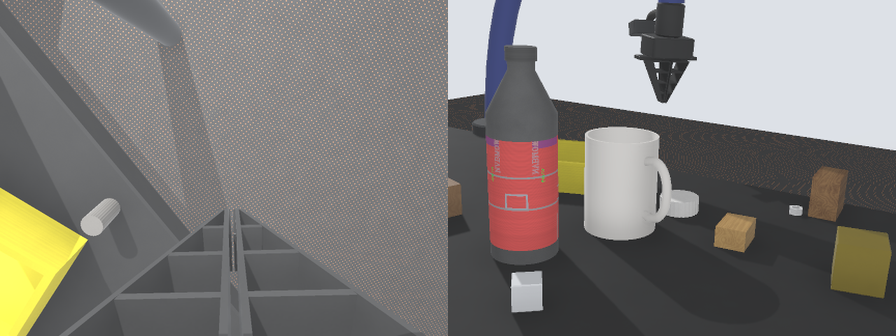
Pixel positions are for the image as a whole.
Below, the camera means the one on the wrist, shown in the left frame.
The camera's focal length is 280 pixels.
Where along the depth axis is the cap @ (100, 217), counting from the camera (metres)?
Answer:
Somewhere near 0.188 m.
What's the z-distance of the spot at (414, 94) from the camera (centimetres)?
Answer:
I'd estimate 101.2 cm.
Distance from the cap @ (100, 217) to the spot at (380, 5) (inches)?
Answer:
roughly 44.5 in
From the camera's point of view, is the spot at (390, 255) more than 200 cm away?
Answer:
nope
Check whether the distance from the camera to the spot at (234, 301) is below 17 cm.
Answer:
nope
